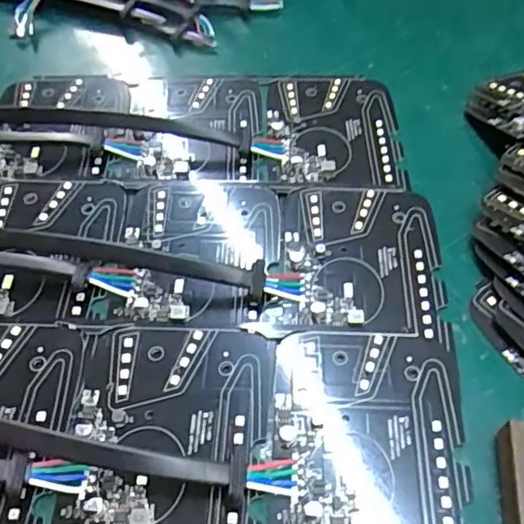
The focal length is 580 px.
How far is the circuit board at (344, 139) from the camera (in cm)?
34.2
